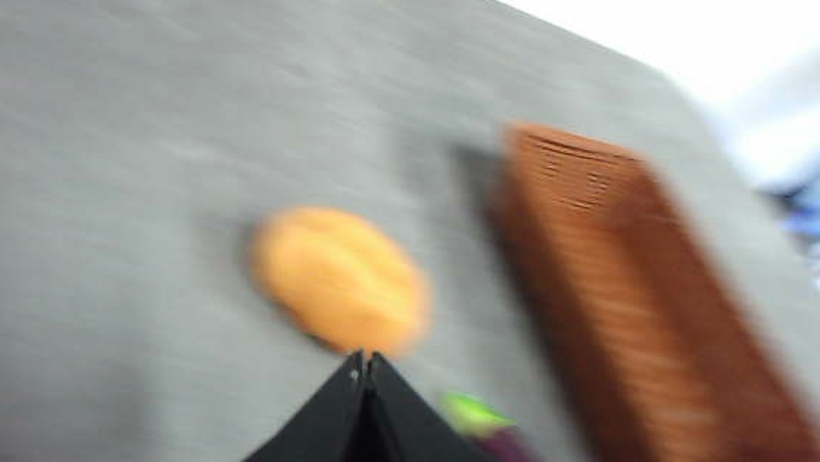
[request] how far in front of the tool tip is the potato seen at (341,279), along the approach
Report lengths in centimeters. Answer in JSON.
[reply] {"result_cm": 17.6}
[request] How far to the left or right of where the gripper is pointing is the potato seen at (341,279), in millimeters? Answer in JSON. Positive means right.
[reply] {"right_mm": -11}
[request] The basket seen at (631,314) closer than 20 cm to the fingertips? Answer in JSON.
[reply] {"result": false}
